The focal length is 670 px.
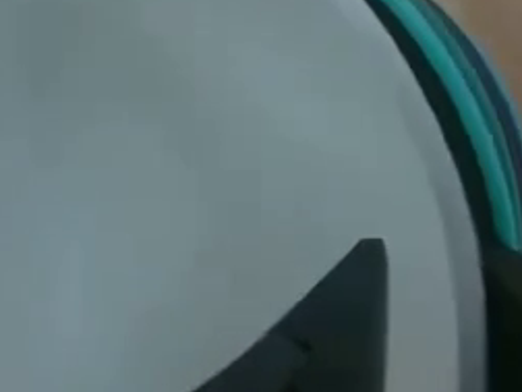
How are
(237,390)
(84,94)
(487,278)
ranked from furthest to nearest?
(84,94), (487,278), (237,390)

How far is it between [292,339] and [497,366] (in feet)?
0.100

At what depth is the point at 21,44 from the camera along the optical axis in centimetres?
15.3

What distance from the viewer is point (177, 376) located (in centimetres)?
16.6

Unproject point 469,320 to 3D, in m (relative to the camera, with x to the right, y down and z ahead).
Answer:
(0.029, 0.017, 0.090)

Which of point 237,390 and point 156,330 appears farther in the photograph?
point 156,330

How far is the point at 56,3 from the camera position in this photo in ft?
0.478

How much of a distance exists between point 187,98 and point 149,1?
0.023 meters

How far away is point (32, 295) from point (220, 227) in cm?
5.1

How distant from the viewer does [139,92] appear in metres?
0.154

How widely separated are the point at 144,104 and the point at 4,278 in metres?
0.056

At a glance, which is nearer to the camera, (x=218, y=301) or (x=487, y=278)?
(x=487, y=278)

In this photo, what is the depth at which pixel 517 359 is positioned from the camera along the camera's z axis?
7.7 centimetres

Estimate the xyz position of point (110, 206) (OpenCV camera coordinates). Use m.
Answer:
(-0.035, 0.002, 0.167)

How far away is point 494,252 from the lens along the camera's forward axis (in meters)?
0.096

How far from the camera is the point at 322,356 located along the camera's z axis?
2.66 inches

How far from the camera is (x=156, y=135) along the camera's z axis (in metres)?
0.158
